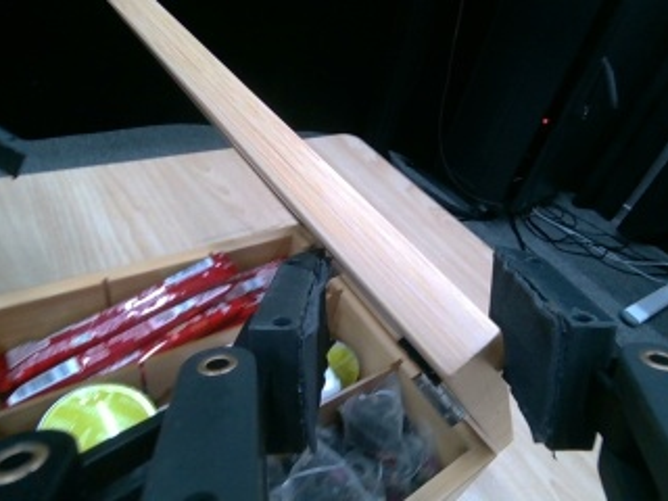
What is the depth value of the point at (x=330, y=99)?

In camera coordinates, the point at (x=330, y=99) has a depth of 1692mm.

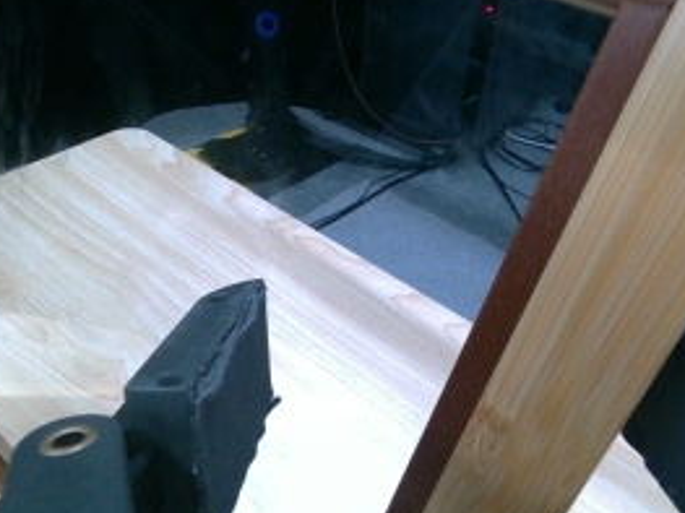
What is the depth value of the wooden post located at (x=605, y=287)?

In camera coordinates, the wooden post located at (x=605, y=287) has a depth of 71mm.

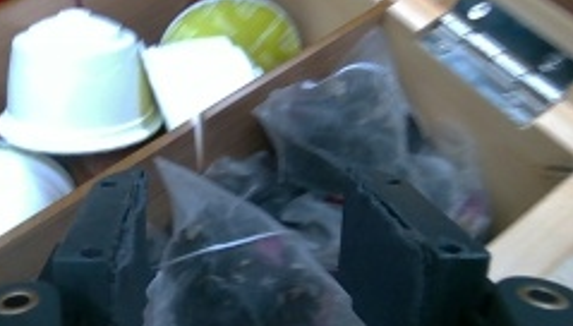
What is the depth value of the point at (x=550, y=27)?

In camera coordinates, the point at (x=550, y=27) has a depth of 148mm.

